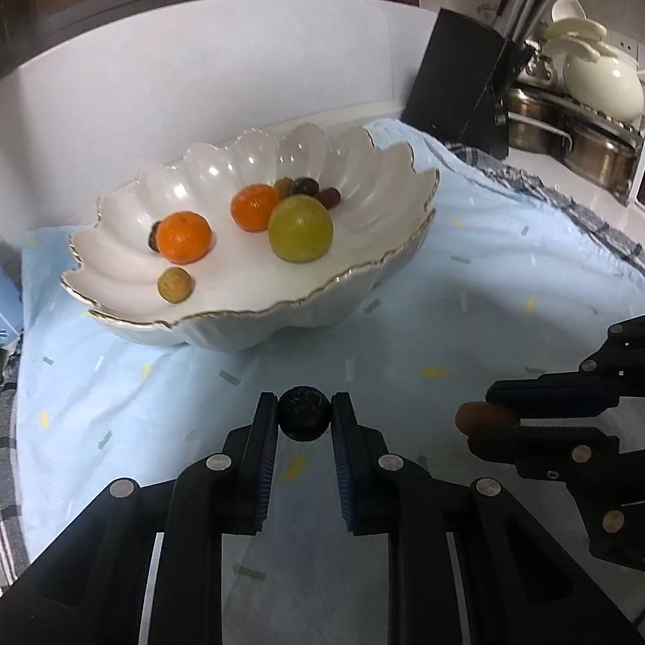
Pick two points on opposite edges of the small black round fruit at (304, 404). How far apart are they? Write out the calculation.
Physical size ≈ 2.2 cm
Edges: (304, 385), (304, 441)
Size in pixels = 441 - 385 = 56 px
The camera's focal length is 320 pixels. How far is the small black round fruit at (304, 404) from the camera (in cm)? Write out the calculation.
Depth = focal length · physical size / size in pixels = 320 · 2.2 / 56 = 12.6 cm
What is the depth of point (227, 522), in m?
0.07
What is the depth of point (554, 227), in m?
0.25
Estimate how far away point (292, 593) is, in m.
0.11
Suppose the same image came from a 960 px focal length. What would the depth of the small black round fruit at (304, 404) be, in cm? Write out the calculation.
Depth = focal length · physical size / size in pixels = 960 · 2.2 / 56 = 37.7 cm
